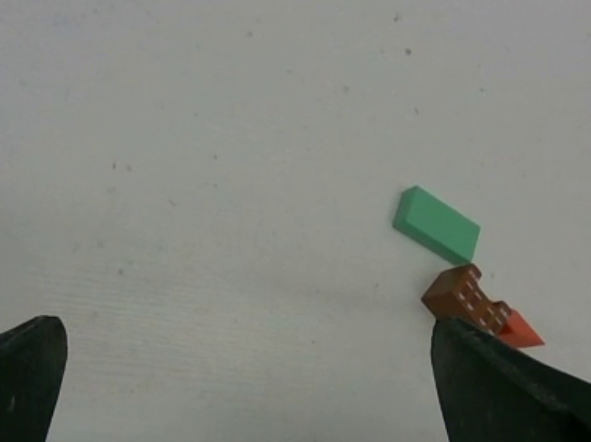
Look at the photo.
- the brown block at (463,295) horizontal side vs hand: Right
- fingers to the green block at (436,223) forward along the gripper's pointing direction: 8.3 inches
- the green block at (436,223) horizontal side vs hand: Right
- forward reach from the gripper tips to the brown block at (463,295): 6.3 inches
